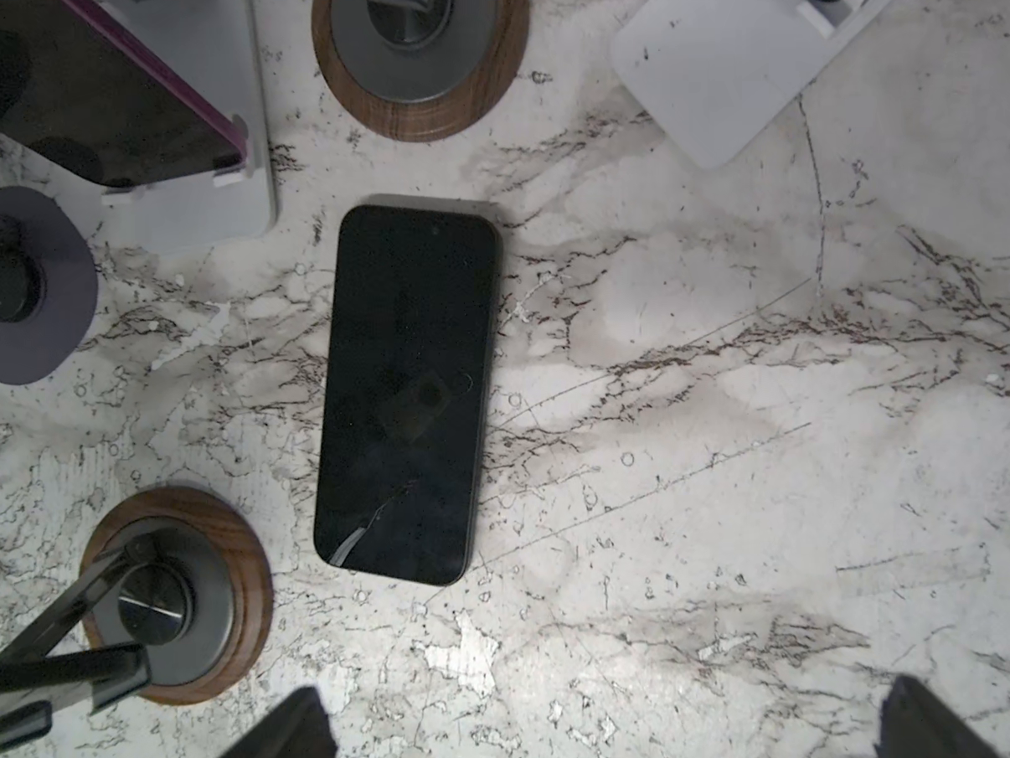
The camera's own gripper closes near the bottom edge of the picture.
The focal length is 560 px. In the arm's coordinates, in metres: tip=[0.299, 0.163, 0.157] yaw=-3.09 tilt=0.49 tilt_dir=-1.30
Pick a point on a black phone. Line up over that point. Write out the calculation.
Black phone: at (415, 264)
Spot straight below the gripper: (618, 534)
Gap right in the picture ≈ -0.083 m
Gap up in the picture ≈ 0.106 m
Picture right, in the arm's axes = (cos(yaw), sin(yaw)) = (cos(-3.09), sin(-3.09)) = (-0.999, -0.052)
Picture up, in the arm's axes = (-sin(yaw), cos(yaw)) = (0.052, -0.999)
Move = gap right * picture right + gap up * picture up = -0.083 * (-0.999, -0.052) + 0.106 * (0.052, -0.999) = (0.088, -0.102) m
Goal = tip + move = (0.299, 0.163) + (0.088, -0.102) = (0.387, 0.061) m
Distance to move = sqrt(0.088^2 + (-0.102)^2) = 0.135 m
Already lined up (within 0.02 m)? 0.135 >= 0.02, so no
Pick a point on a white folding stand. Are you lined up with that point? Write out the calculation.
White folding stand: at (728, 43)
Spot straight below the gripper: (618, 534)
Gap right in the picture ≈ 0.044 m
Gap up in the picture ≈ 0.182 m
Picture right, in the arm's axes = (cos(yaw), sin(yaw)) = (cos(-3.09), sin(-3.09)) = (-0.999, -0.052)
Picture up, in the arm's axes = (-sin(yaw), cos(yaw)) = (0.052, -0.999)
Move = gap right * picture right + gap up * picture up = 0.044 * (-0.999, -0.052) + 0.182 * (0.052, -0.999) = (-0.034, -0.184) m
Goal = tip + move = (0.299, 0.163) + (-0.034, -0.184) = (0.265, -0.021) m
Distance to move = sqrt((-0.034)^2 + (-0.184)^2) = 0.187 m
Lined up (within 0.02 m)? 0.187 >= 0.02, so no
